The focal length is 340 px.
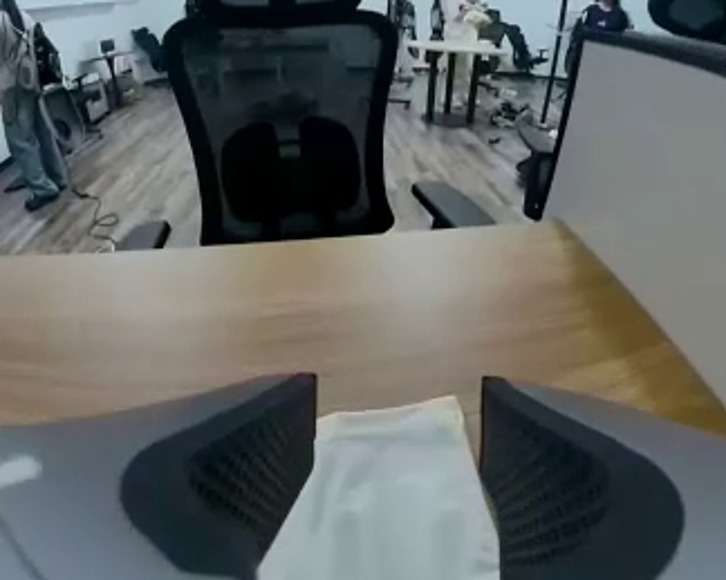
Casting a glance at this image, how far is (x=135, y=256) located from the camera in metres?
0.363

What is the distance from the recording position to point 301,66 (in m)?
0.650

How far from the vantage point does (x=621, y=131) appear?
265mm

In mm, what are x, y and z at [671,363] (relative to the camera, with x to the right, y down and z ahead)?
(272, 81, 240)

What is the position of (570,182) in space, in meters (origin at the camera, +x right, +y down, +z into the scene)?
(0.265, -0.130, 0.369)

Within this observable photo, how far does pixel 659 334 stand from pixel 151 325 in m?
0.475

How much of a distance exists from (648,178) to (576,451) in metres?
0.328

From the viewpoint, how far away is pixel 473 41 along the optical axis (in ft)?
8.241

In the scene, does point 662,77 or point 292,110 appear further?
point 292,110

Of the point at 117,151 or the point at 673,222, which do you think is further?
the point at 117,151

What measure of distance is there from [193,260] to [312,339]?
6.89 inches

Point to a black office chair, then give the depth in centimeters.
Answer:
(278, 79), 65.6 centimeters

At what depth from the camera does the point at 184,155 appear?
2.490m

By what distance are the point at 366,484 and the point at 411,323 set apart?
135 millimetres

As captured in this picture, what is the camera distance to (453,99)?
3.276 metres

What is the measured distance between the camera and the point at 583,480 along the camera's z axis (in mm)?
58

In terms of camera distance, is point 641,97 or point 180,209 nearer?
point 641,97

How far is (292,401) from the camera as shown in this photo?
9.3cm
